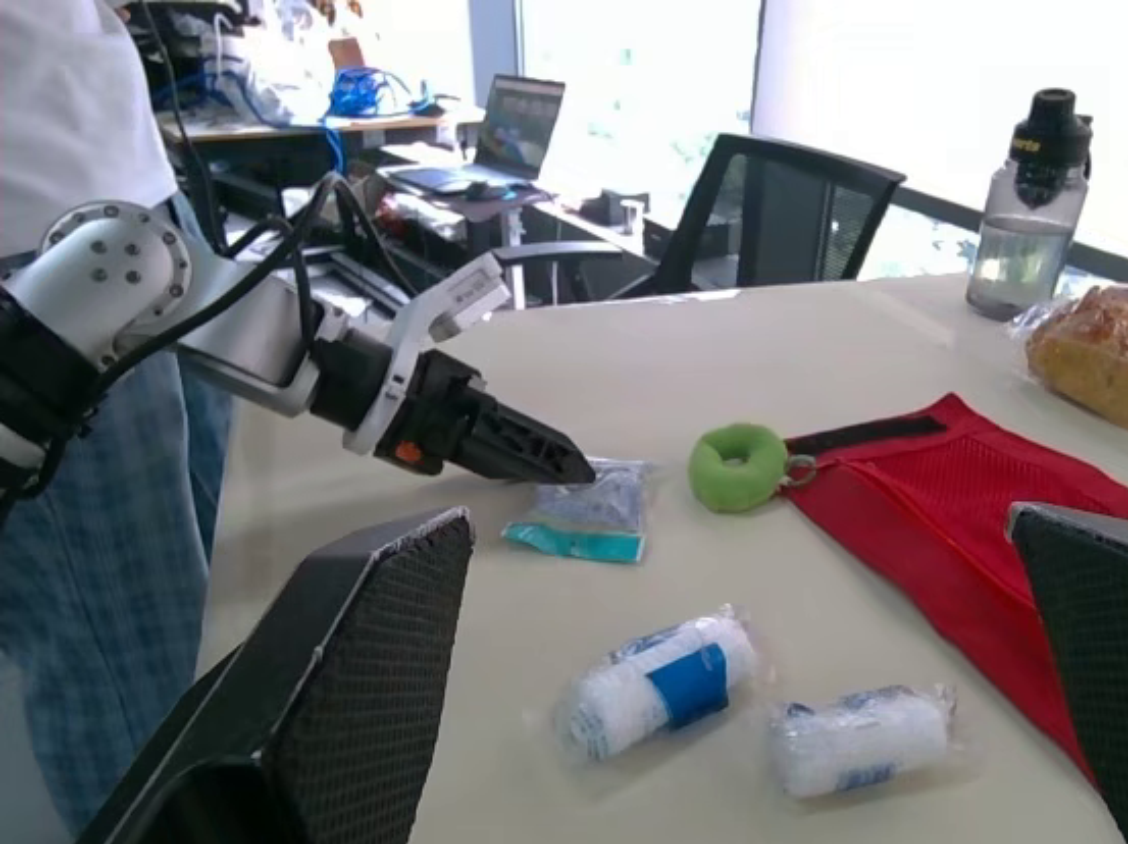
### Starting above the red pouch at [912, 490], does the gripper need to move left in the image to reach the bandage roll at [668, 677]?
yes

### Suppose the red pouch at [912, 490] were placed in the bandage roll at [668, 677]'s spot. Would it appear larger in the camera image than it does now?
yes

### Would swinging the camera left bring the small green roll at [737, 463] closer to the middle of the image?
no

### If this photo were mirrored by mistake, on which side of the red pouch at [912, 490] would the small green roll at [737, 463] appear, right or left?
right

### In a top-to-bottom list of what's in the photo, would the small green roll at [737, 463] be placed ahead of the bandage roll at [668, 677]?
yes

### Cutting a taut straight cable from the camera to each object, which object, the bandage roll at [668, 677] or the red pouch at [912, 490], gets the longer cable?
the red pouch

